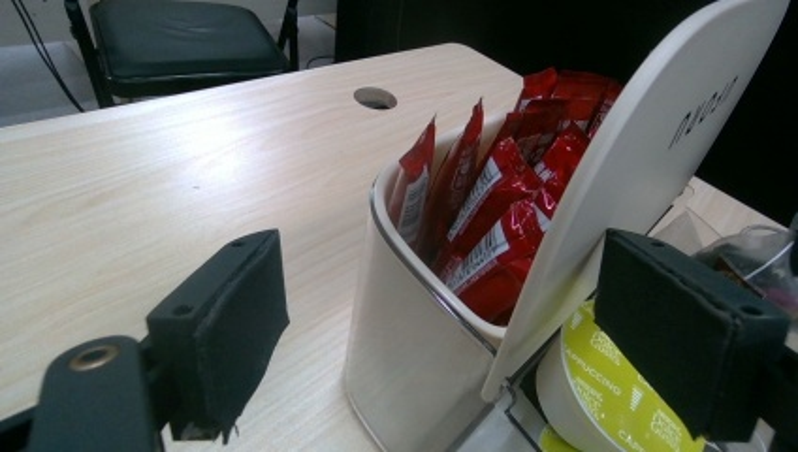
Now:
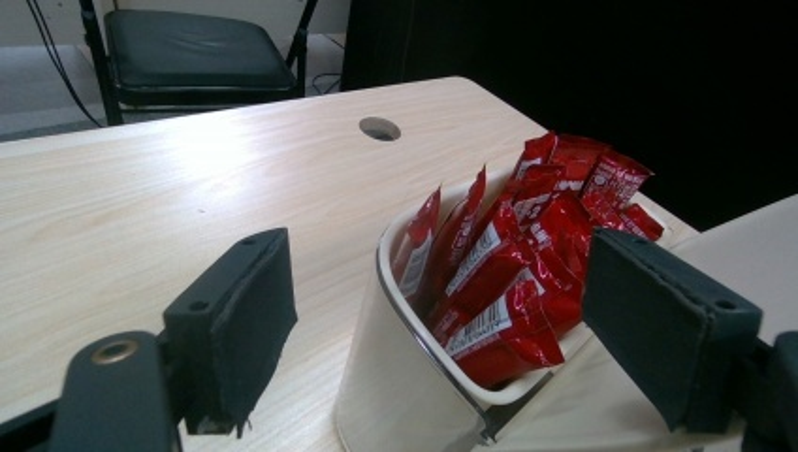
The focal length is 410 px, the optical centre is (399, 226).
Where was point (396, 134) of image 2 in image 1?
[392, 103]
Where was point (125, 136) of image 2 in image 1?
[113, 118]
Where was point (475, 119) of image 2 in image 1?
[473, 84]
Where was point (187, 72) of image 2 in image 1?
[178, 60]
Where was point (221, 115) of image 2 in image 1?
[211, 93]
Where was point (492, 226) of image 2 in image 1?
[492, 161]
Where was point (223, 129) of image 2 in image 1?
[214, 106]
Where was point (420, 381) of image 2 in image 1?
[424, 325]
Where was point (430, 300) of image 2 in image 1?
[431, 249]
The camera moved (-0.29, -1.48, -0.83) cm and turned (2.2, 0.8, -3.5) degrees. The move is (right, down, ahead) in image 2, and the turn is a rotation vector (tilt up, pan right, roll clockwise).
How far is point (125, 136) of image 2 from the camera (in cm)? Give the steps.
In image 1: (113, 118)
Lens distortion: small
Without the rotation = (113, 118) rotated by (-2.2, -0.8, 3.5) degrees = (114, 116)
Disparity in y = 116 - 136 = -20 px
Pixels from centre = 116 - 226 = -110 px
Depth = (focal length * move down - pixels from centre * move ahead) / disparity = (410 * (-1.48) - (-110) * (-0.83)) / (-20) = (-606.8 - 91.3) / (-20) = -698.1 / (-20) = 34.9 cm
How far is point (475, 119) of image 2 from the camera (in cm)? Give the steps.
In image 1: (473, 84)
Lens distortion: small
Without the rotation = (473, 84) rotated by (-2.2, -0.8, 3.5) degrees = (474, 106)
Disparity in y = 106 - 119 = -13 px
Pixels from centre = 106 - 226 = -120 px
Depth = (focal length * move down - pixels from centre * move ahead) / disparity = (410 * (-1.48) - (-120) * (-0.83)) / (-13) = (-606.8 - 99.6) / (-13) = -706.4 / (-13) = 54.3 cm
